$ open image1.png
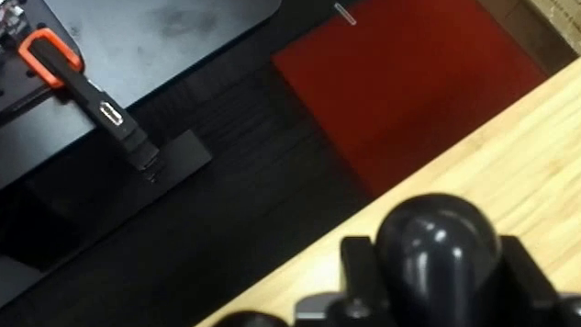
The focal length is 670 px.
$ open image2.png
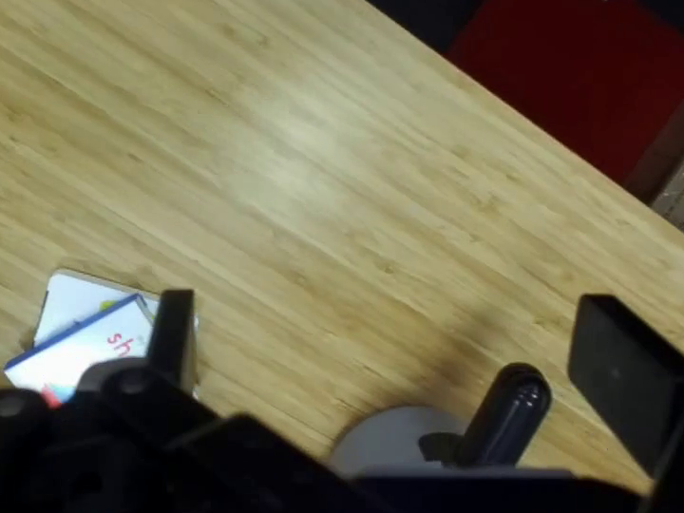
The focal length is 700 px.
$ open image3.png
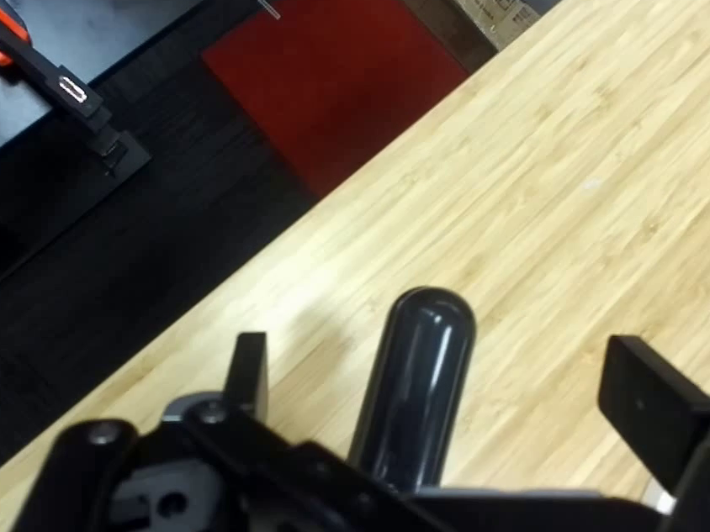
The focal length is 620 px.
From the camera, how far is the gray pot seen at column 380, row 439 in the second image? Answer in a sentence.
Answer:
It's 47.9 centimetres away.
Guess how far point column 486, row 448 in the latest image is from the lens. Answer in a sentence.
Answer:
I'd estimate 31.2 centimetres.
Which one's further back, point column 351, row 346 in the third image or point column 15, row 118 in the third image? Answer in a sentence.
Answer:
Point column 15, row 118 in the third image is more distant.
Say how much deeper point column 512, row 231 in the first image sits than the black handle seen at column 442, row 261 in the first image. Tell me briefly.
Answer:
By about 19.5 centimetres.
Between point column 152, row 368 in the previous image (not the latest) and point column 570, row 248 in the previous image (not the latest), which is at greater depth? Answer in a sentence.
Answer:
Point column 570, row 248 in the previous image (not the latest) is further away.
